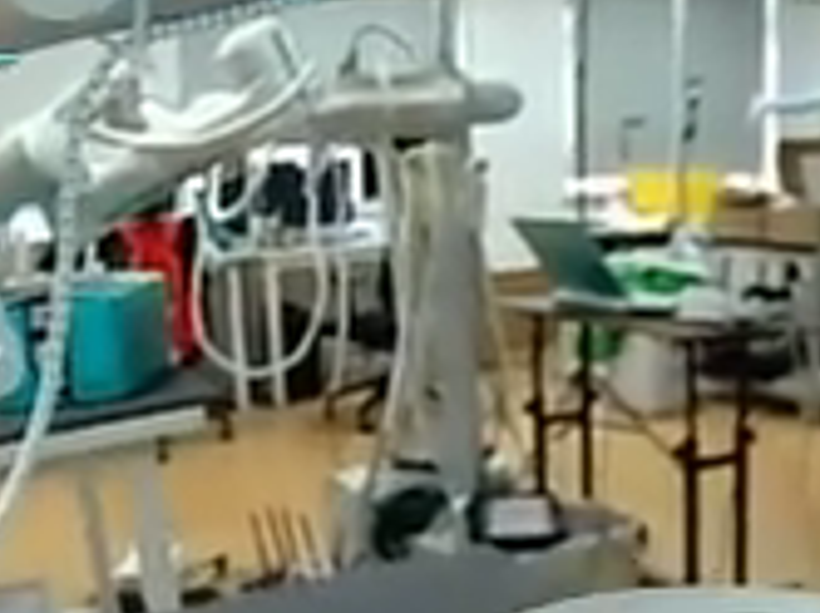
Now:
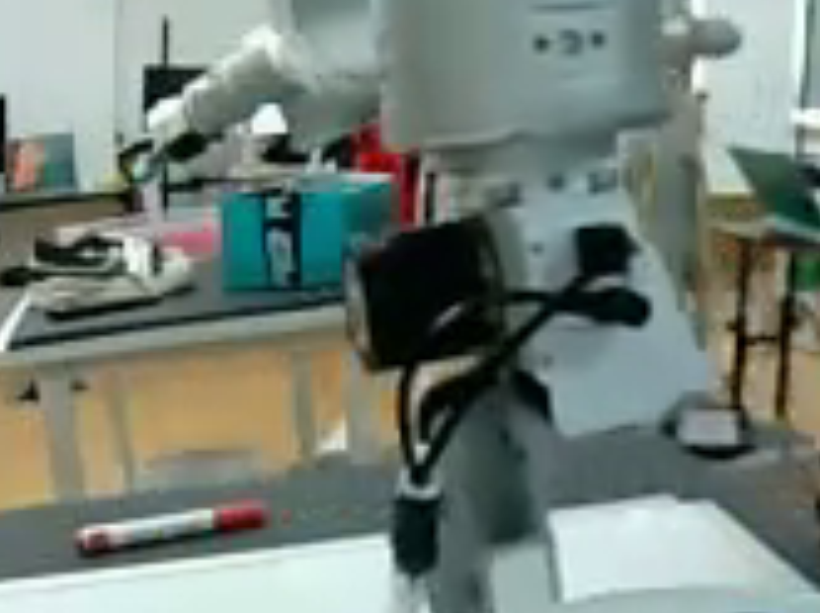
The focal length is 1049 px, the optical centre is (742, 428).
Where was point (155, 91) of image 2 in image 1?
out of view
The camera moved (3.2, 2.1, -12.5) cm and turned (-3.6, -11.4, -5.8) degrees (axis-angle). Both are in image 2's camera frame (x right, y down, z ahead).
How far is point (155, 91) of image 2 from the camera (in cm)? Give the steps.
Match in image 1: out of view, so can't triangulate
Depth by eye ≈ 393.6 cm
